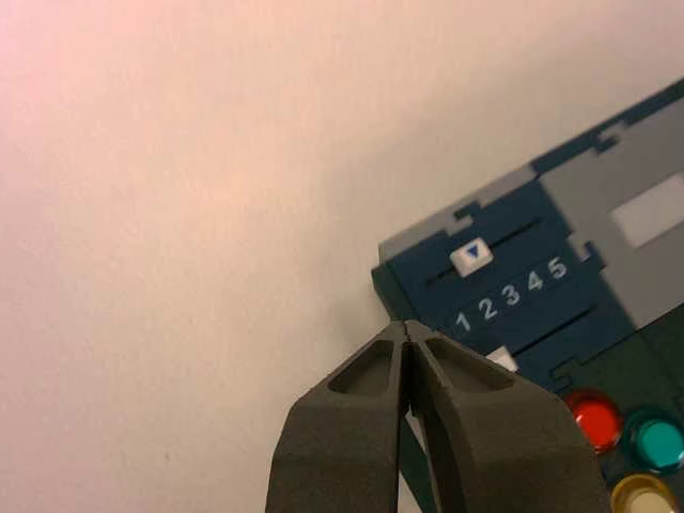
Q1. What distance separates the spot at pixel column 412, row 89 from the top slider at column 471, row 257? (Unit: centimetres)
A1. Around 19.0 centimetres.

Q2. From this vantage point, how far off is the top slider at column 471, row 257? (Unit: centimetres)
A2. 23.5 centimetres.

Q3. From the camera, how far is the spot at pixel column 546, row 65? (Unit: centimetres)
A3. Roughly 36.1 centimetres from the viewpoint.

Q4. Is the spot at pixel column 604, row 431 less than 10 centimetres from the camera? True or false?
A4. false

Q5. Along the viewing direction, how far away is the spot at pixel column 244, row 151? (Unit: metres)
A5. Approximately 0.370 metres.

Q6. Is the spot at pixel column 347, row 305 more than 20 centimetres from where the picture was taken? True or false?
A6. true

